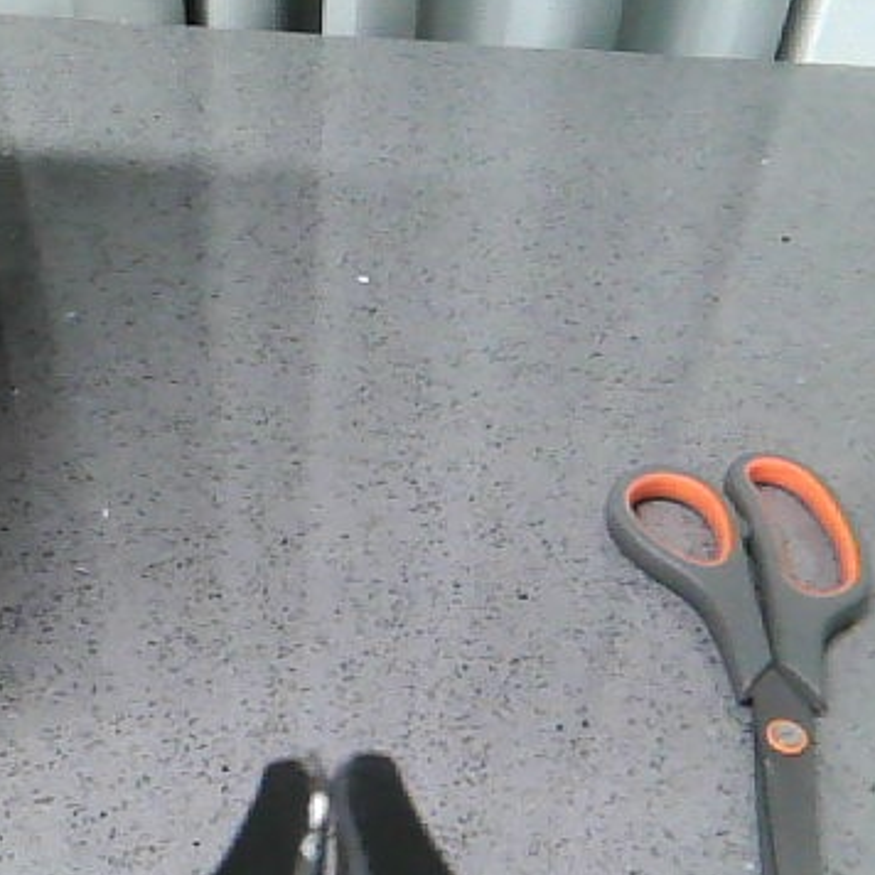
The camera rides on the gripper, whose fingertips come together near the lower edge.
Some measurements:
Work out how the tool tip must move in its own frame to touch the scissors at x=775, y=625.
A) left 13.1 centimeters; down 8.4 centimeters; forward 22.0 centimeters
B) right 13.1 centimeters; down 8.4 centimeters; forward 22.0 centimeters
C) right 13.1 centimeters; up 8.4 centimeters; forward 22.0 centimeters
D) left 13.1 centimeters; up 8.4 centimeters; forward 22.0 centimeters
B
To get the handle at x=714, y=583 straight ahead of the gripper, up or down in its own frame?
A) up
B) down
B
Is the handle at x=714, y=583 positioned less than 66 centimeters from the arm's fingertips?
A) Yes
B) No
A
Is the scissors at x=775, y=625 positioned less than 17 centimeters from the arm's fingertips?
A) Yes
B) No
B
